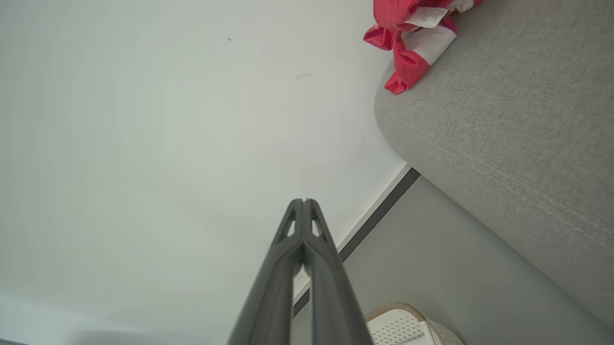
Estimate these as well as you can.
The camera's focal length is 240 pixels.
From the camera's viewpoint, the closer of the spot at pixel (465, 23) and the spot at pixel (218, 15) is the spot at pixel (465, 23).
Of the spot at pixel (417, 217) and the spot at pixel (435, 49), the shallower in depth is the spot at pixel (435, 49).
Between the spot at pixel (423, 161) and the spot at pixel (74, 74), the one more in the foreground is the spot at pixel (423, 161).
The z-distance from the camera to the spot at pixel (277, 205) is 67.0 centimeters.
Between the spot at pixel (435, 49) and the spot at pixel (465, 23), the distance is 3.7 centimeters.
